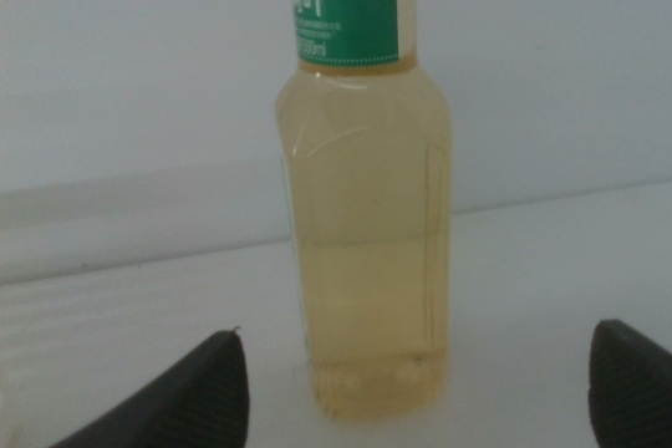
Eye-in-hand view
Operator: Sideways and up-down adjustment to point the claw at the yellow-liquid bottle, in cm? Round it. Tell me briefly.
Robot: Go 2 cm to the left and 4 cm up.
